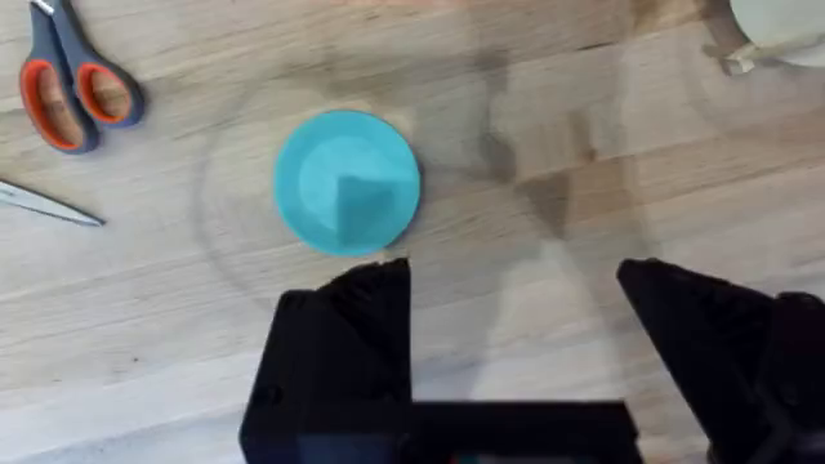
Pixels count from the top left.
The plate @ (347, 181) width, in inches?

Maybe 4.5 in.

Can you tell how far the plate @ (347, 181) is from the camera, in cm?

The camera is 37.3 cm from the plate @ (347, 181).

